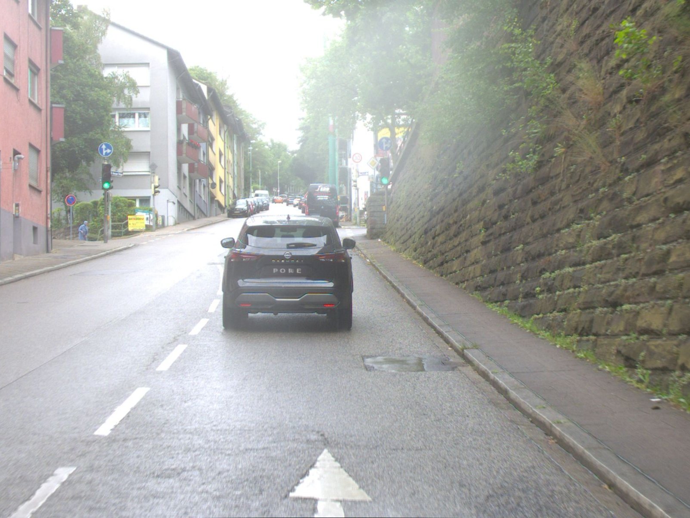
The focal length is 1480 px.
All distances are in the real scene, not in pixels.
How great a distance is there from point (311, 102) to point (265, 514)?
57054 millimetres

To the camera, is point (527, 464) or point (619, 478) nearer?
point (619, 478)

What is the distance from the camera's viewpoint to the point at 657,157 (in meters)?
14.5

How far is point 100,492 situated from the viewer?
28.0ft

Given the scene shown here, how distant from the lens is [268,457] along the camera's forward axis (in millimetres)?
9858

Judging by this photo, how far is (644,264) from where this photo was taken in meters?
14.3

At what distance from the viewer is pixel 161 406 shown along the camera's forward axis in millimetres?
12471

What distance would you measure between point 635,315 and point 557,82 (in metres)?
7.43

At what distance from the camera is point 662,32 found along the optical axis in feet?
50.1

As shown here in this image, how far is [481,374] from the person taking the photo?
603 inches

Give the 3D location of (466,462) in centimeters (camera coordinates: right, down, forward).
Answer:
(81, 134, 984)

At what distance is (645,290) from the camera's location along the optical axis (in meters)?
14.0

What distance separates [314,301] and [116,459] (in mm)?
9974

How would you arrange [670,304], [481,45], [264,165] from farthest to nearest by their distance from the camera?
[481,45] > [264,165] > [670,304]

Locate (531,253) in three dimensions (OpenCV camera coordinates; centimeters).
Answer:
(272, -8, 2160)

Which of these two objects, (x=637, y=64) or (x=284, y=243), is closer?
(x=637, y=64)

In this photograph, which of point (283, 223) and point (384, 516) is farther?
point (283, 223)

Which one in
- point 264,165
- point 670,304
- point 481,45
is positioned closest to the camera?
point 670,304

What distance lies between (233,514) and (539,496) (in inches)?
71.6

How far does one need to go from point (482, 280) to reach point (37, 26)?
2442 cm

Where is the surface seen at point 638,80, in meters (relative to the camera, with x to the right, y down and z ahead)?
(2.86, -1.73, 14.46)

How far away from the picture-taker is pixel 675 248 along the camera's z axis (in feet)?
43.1

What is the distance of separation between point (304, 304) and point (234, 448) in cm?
937
